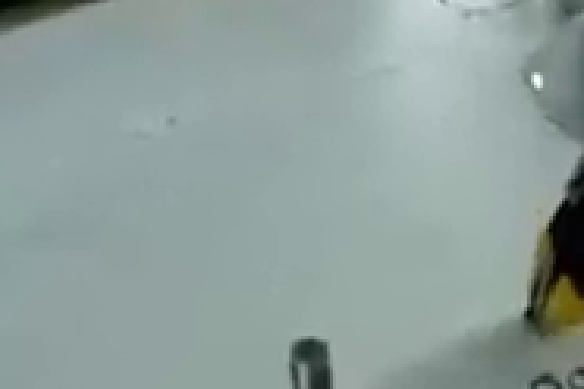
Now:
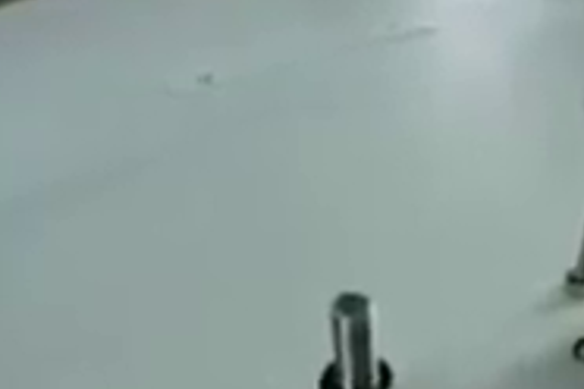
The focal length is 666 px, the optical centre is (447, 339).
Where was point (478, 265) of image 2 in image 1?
[439, 302]
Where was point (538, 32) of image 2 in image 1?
[499, 68]
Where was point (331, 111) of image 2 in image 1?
[294, 150]
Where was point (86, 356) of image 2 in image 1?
out of view
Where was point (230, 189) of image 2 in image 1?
[195, 229]
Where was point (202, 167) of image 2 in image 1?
[167, 207]
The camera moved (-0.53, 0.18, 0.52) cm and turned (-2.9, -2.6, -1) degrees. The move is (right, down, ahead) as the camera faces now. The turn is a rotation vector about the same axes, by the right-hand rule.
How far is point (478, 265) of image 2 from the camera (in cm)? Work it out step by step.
Match in image 1: (439, 302)
Lens distortion: small
With the camera's turn undone = (439, 302) rotated by (2.9, 2.6, 1) degrees = (470, 268)
Parallax in x = 470 - 478 = -8 px, too small to triangulate
Depth by eye ~ 41.2 cm
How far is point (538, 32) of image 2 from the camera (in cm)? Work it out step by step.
Match in image 1: (499, 68)
Lens distortion: too large to triangulate
Depth by eye ~ 70.0 cm
